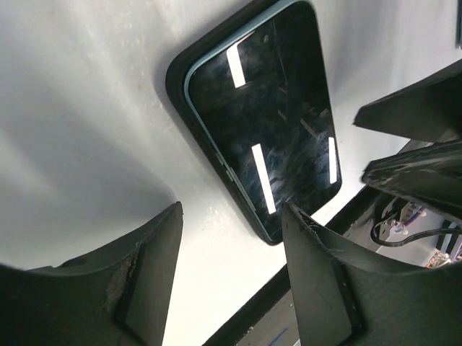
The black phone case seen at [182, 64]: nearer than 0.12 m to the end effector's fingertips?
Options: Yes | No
Yes
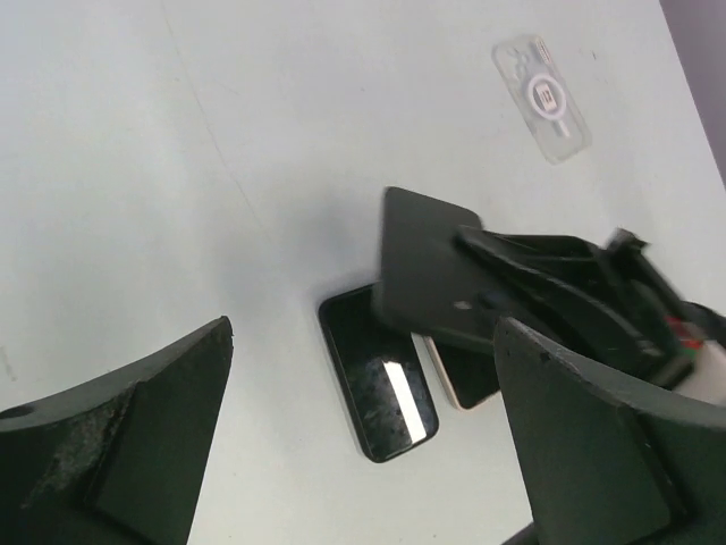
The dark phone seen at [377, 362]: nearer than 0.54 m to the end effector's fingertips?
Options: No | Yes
Yes
